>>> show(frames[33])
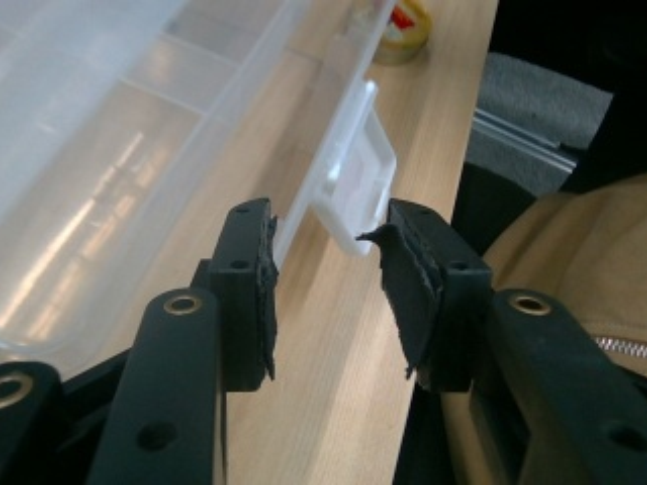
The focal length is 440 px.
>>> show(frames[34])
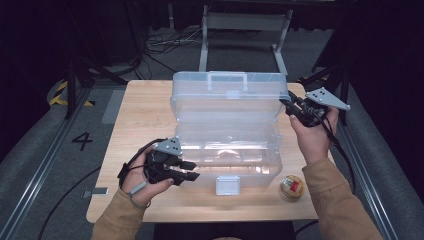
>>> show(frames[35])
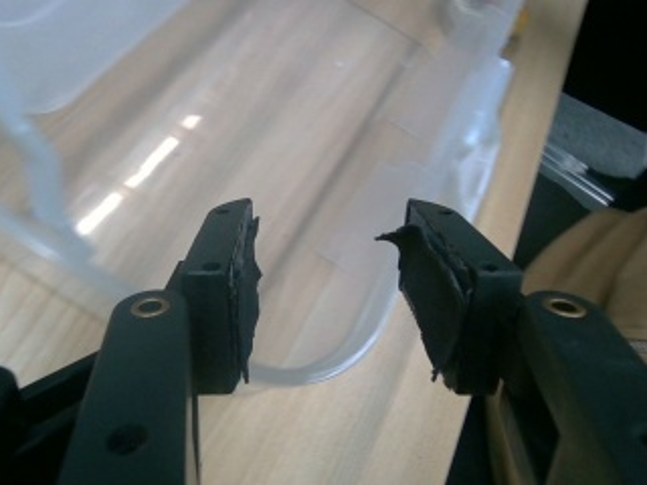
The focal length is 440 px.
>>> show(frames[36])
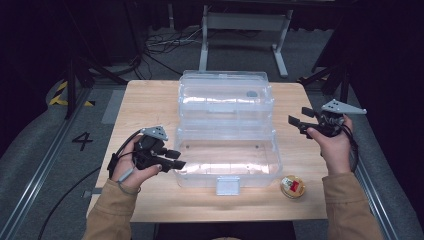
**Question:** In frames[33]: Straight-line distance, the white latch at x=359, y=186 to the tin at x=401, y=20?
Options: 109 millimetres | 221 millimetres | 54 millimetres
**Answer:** 221 millimetres

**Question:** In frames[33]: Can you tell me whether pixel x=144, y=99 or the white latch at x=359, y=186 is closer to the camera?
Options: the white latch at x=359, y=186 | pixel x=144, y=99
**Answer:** the white latch at x=359, y=186

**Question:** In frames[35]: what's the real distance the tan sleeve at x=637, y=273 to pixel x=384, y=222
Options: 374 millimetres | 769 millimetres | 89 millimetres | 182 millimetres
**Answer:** 182 millimetres

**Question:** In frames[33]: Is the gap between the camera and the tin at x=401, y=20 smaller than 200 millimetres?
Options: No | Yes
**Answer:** No

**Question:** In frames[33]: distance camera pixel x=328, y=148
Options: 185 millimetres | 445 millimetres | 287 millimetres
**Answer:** 185 millimetres

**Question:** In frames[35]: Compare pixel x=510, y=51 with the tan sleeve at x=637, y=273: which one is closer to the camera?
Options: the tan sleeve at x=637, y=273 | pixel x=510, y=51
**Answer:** the tan sleeve at x=637, y=273

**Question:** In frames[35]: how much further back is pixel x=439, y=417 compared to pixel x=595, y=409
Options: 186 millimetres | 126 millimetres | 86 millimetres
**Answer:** 186 millimetres

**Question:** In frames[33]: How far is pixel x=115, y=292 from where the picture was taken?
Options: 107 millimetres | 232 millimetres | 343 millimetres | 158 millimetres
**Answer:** 232 millimetres

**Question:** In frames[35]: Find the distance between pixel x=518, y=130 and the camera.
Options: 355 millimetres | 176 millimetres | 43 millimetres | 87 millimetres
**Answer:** 355 millimetres

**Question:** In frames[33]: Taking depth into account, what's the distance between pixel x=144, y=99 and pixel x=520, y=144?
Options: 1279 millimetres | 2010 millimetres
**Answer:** 1279 millimetres

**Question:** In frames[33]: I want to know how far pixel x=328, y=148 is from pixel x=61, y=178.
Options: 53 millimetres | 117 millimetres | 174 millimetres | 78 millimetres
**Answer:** 174 millimetres

